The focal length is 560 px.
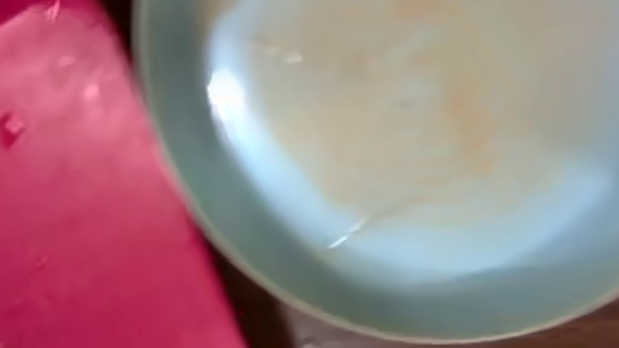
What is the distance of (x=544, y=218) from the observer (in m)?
0.19

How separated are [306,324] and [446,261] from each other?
68 millimetres

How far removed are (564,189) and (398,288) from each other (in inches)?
2.64

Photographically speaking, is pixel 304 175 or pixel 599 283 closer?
pixel 599 283

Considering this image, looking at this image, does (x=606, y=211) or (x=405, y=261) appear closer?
(x=606, y=211)

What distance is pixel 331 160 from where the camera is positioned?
20.8cm

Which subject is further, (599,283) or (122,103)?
(122,103)

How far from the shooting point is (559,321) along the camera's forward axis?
0.17 m

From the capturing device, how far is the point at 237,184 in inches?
8.45

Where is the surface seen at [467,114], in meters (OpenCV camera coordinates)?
(0.053, -0.020, 0.188)

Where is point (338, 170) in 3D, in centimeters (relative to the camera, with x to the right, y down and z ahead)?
(1.1, -0.1, 20.8)

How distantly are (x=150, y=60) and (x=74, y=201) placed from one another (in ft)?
0.30

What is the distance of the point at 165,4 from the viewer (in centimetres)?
19.6

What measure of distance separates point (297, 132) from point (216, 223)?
45 millimetres

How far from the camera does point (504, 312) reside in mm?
184

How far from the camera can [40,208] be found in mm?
262

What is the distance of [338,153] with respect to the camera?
0.21m

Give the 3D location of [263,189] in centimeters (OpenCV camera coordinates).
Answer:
(-1.8, 0.6, 21.7)

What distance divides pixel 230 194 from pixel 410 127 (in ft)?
0.23

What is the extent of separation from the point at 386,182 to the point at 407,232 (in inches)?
0.79

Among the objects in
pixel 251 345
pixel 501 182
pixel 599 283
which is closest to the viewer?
pixel 599 283

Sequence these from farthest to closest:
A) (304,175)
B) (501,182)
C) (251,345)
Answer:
1. (251,345)
2. (304,175)
3. (501,182)

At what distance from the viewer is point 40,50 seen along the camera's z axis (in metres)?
0.24
